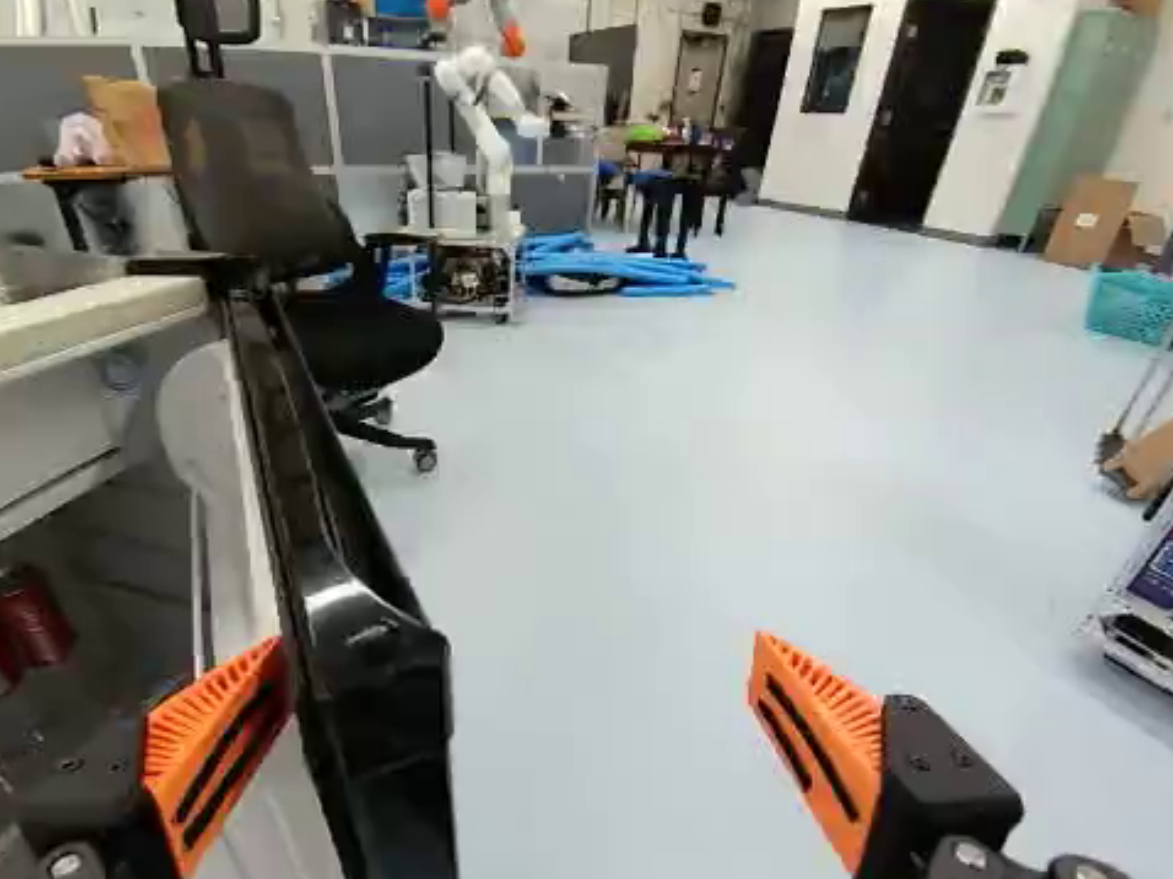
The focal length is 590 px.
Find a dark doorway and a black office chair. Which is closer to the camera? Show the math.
Dark doorway: pixel (919, 106), depth ≈ 575.7 cm
Black office chair: pixel (278, 202), depth ≈ 152.0 cm
Comparison: 152.0 < 575.7
Closer: black office chair
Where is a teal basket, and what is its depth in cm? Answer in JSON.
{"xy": [1144, 303], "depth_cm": 314.4}
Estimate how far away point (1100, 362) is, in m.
2.906
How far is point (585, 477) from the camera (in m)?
1.809
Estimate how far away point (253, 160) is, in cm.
147.3
